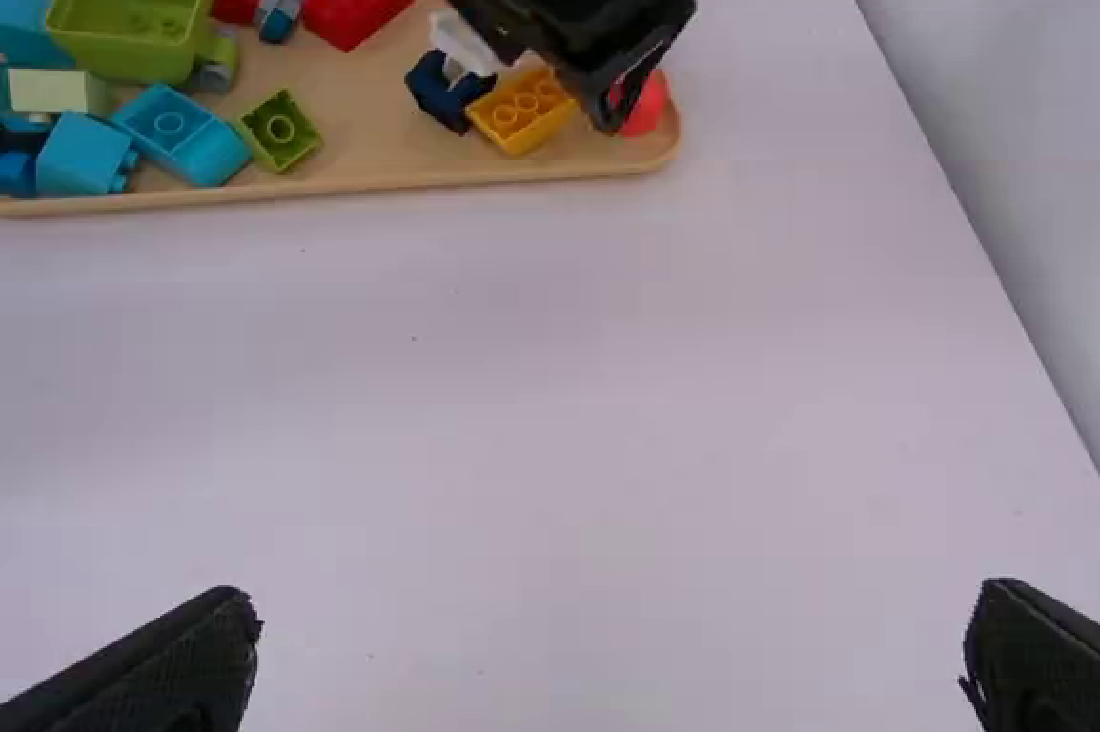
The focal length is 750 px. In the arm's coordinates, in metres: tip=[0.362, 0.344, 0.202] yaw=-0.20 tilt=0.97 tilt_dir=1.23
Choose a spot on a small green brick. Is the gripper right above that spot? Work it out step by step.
Small green brick: pixel (281, 132)
Going straight down, the gripper lands at: (507, 721)
Error right in the image ~ -0.137 m
Error up in the image ~ 0.275 m
Image right, in the arm's axes = (cos(yaw), sin(yaw)) = (cos(-0.20), sin(-0.20)) = (0.980, -0.199)
Image up, in the arm's axes = (-sin(yaw), cos(yaw)) = (0.199, 0.980)
Move = error right * image right + error up * image up = -0.137 * (0.980, -0.199) + 0.275 * (0.199, 0.980) = (-0.080, 0.297) m
Goal = tip + move = (0.362, 0.344) + (-0.080, 0.297) = (0.282, 0.641) m
Distance to move = sqrt((-0.080)**2 + 0.297**2) = 0.308 m
Lined up (within 0.02 m)? 0.308 >= 0.02, so no
